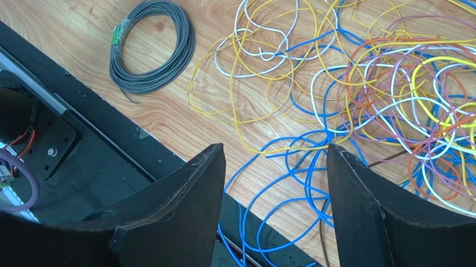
Q: How far the fingers are from the grey coil at (151, 47) (inches)? No need to be exact. Don't use digits.
A: Thirteen inches.
